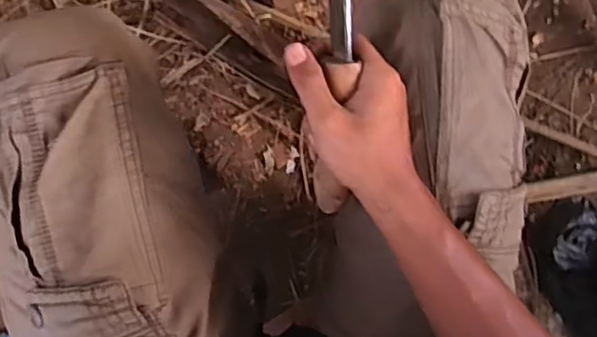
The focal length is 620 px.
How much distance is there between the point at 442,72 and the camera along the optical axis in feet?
1.52

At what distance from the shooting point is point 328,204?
0.50 meters

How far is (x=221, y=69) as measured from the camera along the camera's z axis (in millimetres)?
859

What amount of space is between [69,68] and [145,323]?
19.5cm

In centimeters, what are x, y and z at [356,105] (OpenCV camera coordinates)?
(4.0, -4.3, 42.6)

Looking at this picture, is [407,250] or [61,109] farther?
[61,109]

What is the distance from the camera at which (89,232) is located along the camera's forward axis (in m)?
0.46

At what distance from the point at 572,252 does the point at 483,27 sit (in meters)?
0.46

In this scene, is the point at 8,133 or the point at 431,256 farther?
the point at 8,133

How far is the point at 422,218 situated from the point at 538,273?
488 mm

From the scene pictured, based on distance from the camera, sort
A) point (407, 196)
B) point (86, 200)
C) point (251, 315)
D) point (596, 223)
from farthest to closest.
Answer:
point (596, 223)
point (251, 315)
point (86, 200)
point (407, 196)

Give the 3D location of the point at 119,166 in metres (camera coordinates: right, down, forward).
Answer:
(-0.130, -0.002, 0.476)

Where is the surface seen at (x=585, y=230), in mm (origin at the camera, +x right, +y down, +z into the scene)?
(396, 85, 822)

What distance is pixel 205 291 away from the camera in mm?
497

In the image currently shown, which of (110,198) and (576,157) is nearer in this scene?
(110,198)

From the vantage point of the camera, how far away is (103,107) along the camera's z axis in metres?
0.48

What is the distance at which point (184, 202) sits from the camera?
1.688ft

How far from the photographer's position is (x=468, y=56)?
1.511 ft

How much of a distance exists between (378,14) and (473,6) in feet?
0.24

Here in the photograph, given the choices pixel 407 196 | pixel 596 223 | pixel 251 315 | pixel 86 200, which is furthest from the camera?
pixel 596 223

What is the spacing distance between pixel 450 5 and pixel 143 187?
269mm

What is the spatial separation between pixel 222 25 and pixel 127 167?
40.8 centimetres

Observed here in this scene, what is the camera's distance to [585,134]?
860mm
